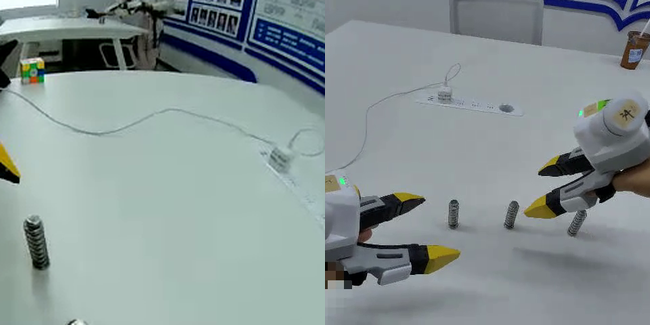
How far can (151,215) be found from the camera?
0.971ft

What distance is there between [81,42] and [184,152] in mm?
2207

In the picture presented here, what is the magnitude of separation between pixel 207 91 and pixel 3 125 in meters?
0.522

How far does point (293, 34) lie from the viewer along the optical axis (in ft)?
6.688

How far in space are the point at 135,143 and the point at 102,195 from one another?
0.134m

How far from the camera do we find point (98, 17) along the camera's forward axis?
277.8cm

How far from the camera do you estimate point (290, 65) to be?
2156mm

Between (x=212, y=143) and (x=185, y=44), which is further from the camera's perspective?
(x=185, y=44)

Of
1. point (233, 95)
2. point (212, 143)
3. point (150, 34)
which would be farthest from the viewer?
point (150, 34)

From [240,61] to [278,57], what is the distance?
1.684ft

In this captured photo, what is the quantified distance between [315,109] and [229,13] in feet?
4.653

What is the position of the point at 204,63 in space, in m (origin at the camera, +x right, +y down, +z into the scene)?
(0.549, -1.240, 3.234)

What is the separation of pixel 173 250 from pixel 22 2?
432.8cm

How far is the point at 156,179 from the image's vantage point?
0.351 metres

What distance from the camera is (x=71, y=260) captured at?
0.225 metres

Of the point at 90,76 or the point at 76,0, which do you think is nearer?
the point at 90,76

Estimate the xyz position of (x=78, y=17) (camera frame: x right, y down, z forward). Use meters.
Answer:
(-0.854, -1.739, 2.789)

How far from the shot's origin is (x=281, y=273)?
0.865 ft

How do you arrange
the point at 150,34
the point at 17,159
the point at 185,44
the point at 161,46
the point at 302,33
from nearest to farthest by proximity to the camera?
1. the point at 17,159
2. the point at 302,33
3. the point at 150,34
4. the point at 185,44
5. the point at 161,46

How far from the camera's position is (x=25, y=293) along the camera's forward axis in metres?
0.187

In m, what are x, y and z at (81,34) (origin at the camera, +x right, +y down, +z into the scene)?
(-0.532, -0.966, 1.806)

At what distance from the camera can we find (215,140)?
484mm
